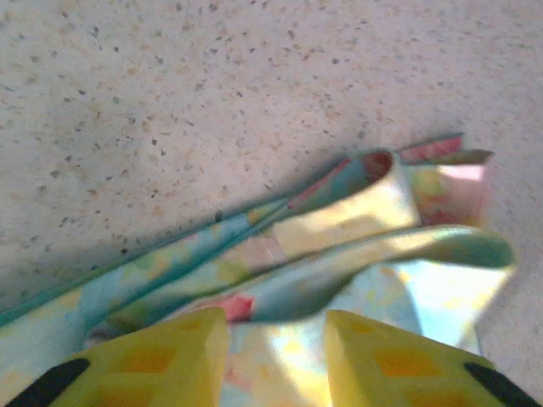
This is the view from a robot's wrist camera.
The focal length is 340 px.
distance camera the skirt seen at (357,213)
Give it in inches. 5.9 in.
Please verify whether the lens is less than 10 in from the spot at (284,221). Yes.
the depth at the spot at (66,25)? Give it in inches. 4.5 in.
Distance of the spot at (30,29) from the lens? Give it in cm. 10.9 cm.
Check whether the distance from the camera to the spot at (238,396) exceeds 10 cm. Yes.
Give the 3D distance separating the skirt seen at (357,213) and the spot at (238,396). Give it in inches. 3.9 in.
